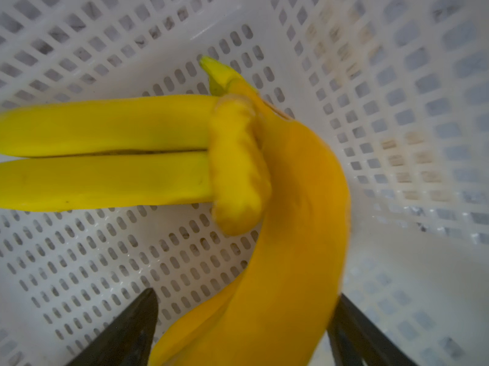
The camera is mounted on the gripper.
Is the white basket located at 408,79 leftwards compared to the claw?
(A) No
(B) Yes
A
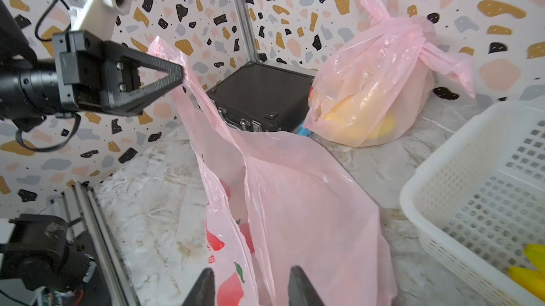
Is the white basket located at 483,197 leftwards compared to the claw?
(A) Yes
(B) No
B
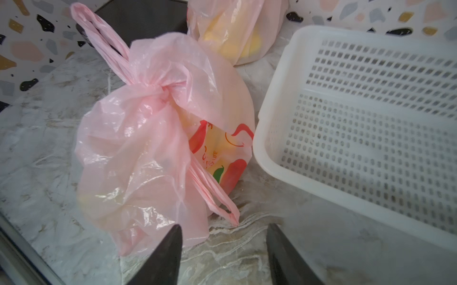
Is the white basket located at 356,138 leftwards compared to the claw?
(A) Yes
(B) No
B
